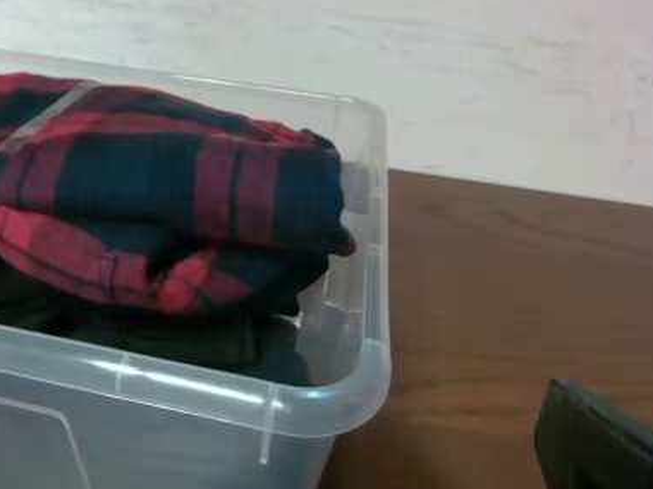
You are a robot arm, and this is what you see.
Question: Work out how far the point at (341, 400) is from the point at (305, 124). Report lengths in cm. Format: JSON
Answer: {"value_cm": 24.7}

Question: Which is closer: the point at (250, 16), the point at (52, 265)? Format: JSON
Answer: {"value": "point at (52, 265)"}

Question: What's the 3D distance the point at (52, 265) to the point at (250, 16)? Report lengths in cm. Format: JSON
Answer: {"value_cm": 43.0}

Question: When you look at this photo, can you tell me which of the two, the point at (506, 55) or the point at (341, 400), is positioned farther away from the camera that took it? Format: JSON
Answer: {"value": "point at (506, 55)"}

